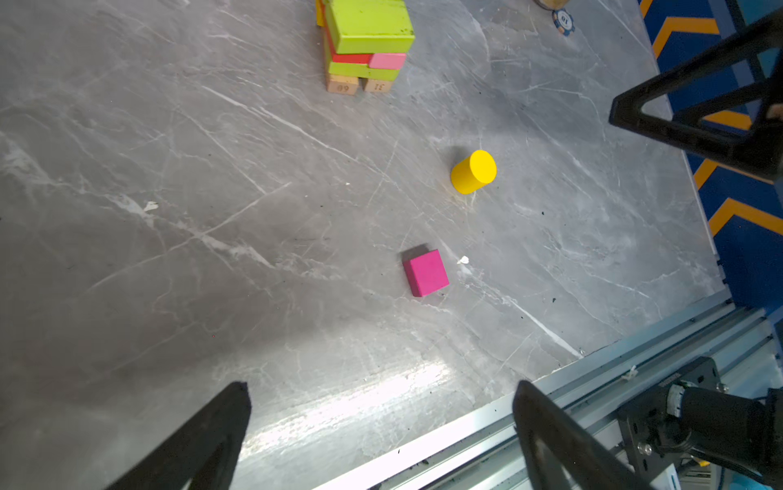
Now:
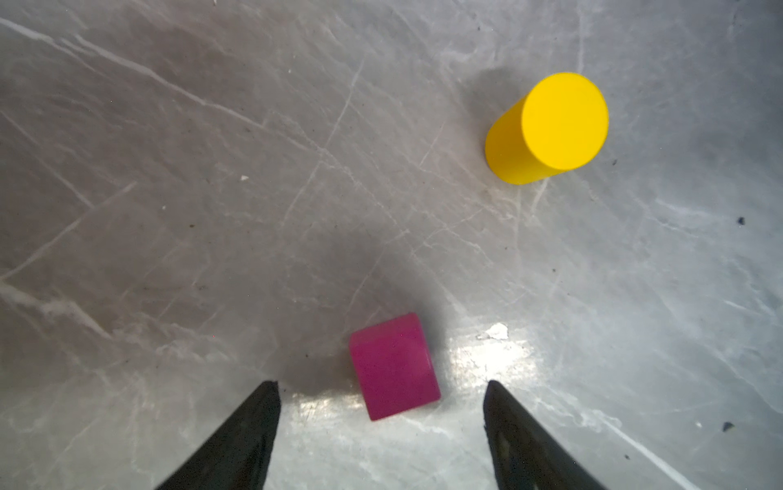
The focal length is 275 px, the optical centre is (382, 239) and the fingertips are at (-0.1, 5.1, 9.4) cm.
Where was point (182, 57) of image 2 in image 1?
[316, 124]
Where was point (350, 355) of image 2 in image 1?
[403, 272]
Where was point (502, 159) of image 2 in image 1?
[459, 182]
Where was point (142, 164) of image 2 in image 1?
[294, 173]
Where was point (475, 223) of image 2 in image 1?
[450, 210]
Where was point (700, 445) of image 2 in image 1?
[546, 309]
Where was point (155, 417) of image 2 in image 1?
[300, 314]
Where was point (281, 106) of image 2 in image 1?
[364, 152]
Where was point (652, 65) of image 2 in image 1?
[504, 151]
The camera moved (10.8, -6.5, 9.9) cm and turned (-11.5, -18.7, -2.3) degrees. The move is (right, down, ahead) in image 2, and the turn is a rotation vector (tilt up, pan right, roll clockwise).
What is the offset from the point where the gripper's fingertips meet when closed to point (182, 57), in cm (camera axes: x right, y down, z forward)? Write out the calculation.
In image 1: (316, 124)
Lens distortion: small
With the camera's turn undone = (316, 124) rotated by (11.5, 18.7, 2.3) degrees = (411, 55)
Shift in x = 411 − 182 = 229 px
Pixels from centre = 411 − 382 = 29 px
Depth = (focal length × move right − pixels from centre × move ahead) ÷ shift = (275 × 10.8 − 29 × 9.9) ÷ 229 = (2970 − 287.1) ÷ 229 = 2682.9 ÷ 229 = 11.7 cm
Right of the camera ≈ -8.5 cm
Down from the camera ≈ -7.2 cm
From the fingertips = (right, down, depth) − fingertips = (-8.5, -7.2, 11.7) − (-0.1, 5.1, 9.4) = (-8.4, -12.3, 2.3) cm
Between the fingers? no
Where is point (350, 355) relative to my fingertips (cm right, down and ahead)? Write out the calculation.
In image 1: (403, 272)
Lens distortion: small
With the camera's turn undone = (403, 272) rotated by (11.5, 18.7, 2.3) degrees = (499, 219)
Shift in x = 499 − 350 = 149 px
Pixels from centre = 499 − 382 = 117 px
Depth = (focal length × move right − pixels from centre × move ahead) ÷ shift = (275 × 10.8 − 117 × 9.9) ÷ 149 = (2970 − 1158.3) ÷ 149 = 1811.7 ÷ 149 = 12.2 cm
Right of the camera ≈ -1.4 cm
Down from the camera ≈ 4.7 cm
From the fingertips = (right, down, depth) − fingertips = (-1.4, 4.7, 12.2) − (-0.1, 5.1, 9.4) = (-1.3, -0.4, 2.8) cm
Between the fingers? no
